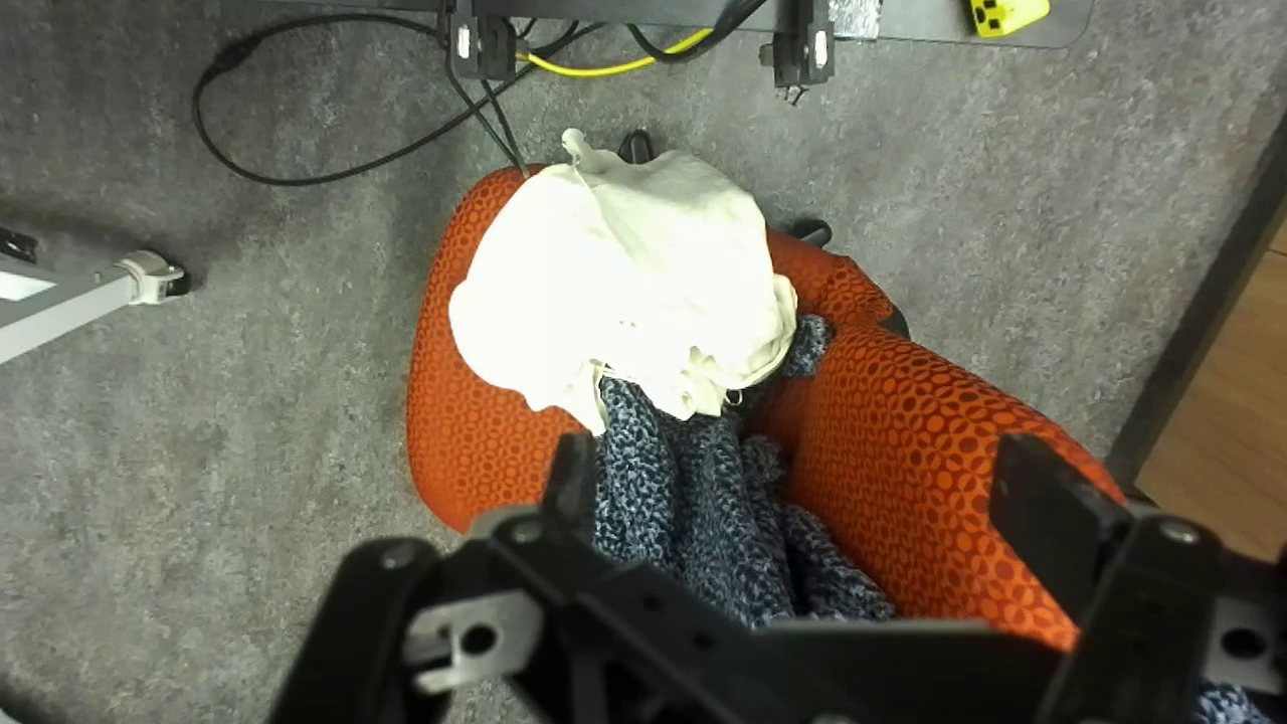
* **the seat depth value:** 0.562 meters
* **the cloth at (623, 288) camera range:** 0.744 meters
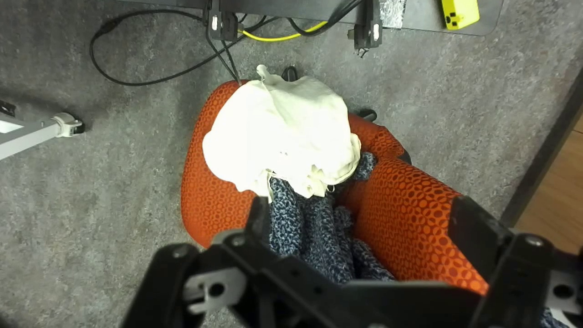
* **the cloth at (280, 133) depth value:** 0.744 meters
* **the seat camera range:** 0.568 meters
